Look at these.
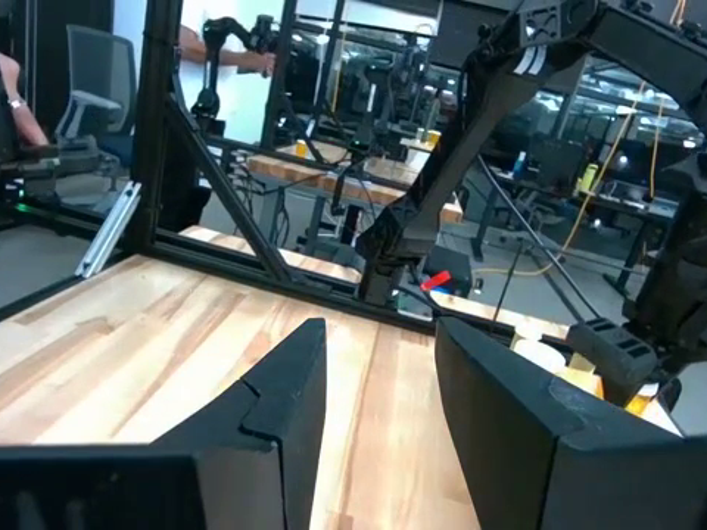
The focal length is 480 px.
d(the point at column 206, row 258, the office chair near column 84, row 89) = 8.9 ft
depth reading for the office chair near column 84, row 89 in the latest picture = 9.2 ft
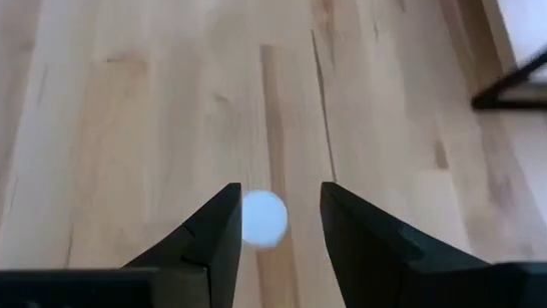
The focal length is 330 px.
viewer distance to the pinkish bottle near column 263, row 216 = 0.5 ft
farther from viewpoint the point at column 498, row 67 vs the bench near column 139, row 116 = The point at column 498, row 67
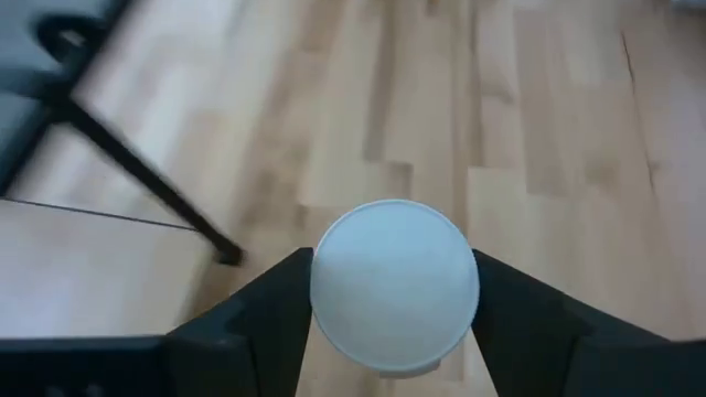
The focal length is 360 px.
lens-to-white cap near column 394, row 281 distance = 0.3 ft
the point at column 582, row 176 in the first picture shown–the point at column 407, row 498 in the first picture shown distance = 12.7 ft
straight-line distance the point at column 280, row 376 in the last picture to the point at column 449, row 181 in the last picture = 0.8 ft
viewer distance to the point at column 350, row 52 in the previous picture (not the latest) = 0.9 ft
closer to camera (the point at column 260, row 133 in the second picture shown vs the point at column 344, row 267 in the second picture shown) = The point at column 344, row 267 in the second picture shown
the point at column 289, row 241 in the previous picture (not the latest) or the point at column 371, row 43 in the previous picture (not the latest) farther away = The point at column 371, row 43 in the previous picture (not the latest)
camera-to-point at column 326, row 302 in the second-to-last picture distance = 0.7 ft
